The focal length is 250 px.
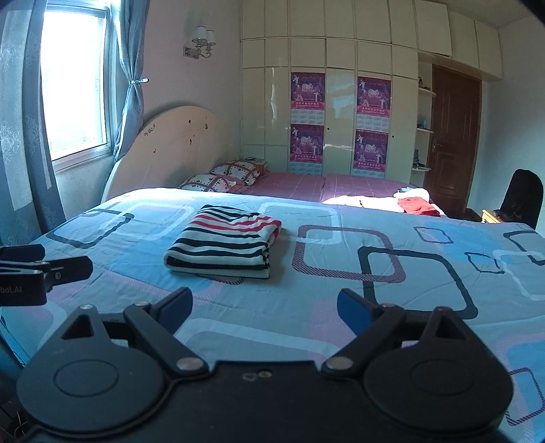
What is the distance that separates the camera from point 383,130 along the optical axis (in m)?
2.53

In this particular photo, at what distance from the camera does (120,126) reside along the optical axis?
1196mm

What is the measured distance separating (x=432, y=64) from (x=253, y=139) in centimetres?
270.0

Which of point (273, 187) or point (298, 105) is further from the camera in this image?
point (298, 105)

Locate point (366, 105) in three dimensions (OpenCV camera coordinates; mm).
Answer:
(1132, -1439, 2454)

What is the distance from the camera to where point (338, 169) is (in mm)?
2879

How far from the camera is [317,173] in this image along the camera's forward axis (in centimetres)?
296.6

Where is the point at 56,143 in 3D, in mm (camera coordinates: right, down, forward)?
(-1063, -451, 899)

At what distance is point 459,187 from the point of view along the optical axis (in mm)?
2901

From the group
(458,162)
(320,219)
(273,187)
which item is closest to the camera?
(320,219)

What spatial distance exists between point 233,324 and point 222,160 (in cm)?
229.7

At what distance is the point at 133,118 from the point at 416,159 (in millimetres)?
3217

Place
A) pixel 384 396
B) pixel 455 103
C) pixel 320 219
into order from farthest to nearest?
pixel 455 103, pixel 320 219, pixel 384 396

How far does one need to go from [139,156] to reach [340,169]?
2261mm

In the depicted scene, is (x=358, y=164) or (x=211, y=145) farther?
(x=358, y=164)

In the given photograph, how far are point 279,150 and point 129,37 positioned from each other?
86.78 inches

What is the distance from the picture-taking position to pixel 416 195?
1.66 m

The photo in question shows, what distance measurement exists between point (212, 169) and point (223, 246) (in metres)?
1.90

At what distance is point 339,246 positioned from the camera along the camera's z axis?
0.61 metres

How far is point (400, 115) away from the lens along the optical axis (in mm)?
2391

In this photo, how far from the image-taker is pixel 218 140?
2.34m

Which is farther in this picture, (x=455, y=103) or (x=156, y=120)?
(x=455, y=103)

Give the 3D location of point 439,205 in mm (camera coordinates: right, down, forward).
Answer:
(2482, -387, 3028)
